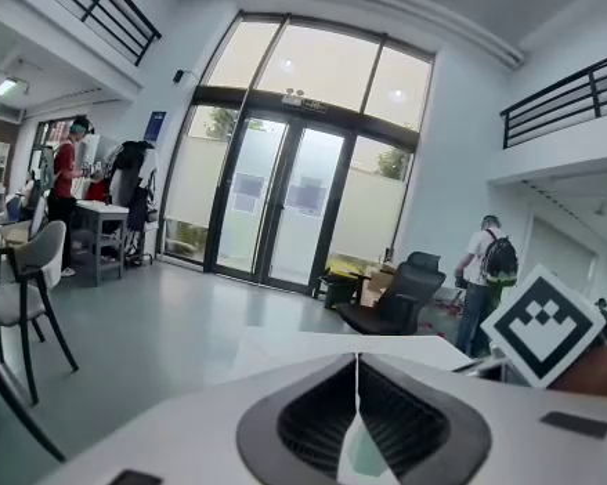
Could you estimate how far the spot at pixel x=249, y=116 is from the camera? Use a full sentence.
The camera is separated from the spot at pixel x=249, y=116 by 2913 mm.
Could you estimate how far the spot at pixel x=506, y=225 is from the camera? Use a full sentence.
The camera is separated from the spot at pixel x=506, y=225 by 2302 mm.
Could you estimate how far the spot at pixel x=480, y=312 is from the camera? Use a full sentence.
The camera is separated from the spot at pixel x=480, y=312 by 1556 mm.
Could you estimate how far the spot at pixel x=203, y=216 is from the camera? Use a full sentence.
The camera is separated from the spot at pixel x=203, y=216 by 3095 mm.
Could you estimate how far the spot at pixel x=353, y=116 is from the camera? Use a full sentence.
The camera is separated from the spot at pixel x=353, y=116 by 2697 mm.
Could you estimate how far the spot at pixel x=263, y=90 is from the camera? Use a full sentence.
The camera is separated from the spot at pixel x=263, y=90 by 2808 mm.
